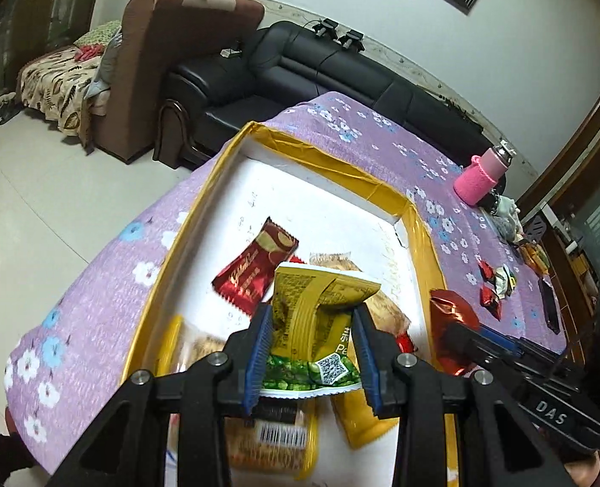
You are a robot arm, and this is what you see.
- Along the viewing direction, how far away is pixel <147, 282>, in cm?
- 15.1cm
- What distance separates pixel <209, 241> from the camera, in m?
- 0.188m
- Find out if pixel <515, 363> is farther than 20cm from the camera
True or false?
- False
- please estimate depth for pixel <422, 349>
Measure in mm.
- 209mm
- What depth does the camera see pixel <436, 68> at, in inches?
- 48.3in
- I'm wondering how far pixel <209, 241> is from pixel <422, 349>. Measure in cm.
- 20.6cm
